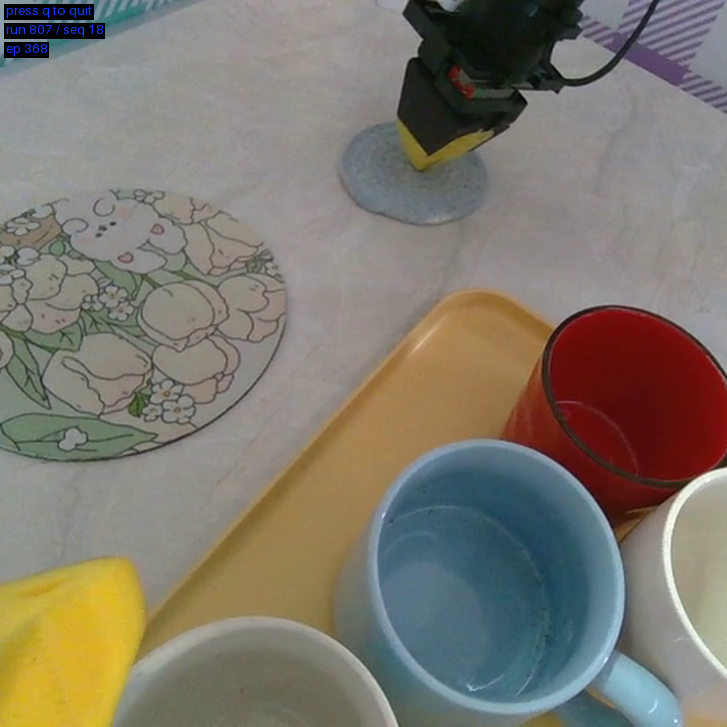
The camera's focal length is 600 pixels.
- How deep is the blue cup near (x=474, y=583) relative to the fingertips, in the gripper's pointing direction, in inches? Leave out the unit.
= 5.2
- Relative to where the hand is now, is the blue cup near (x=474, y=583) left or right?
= right
